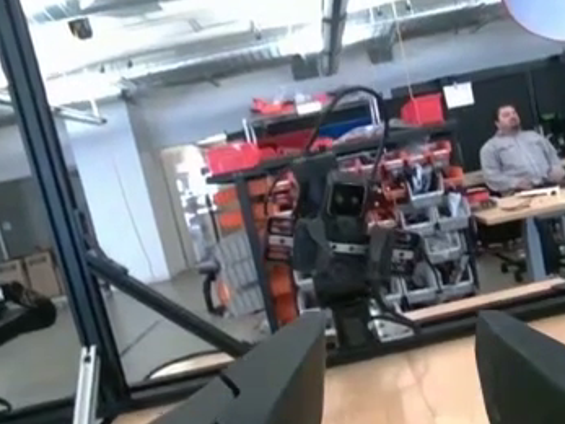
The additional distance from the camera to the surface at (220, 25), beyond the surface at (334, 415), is 4.46 m.
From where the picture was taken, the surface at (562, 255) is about 3.54 m away.
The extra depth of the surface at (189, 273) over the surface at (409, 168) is 3.16 m.
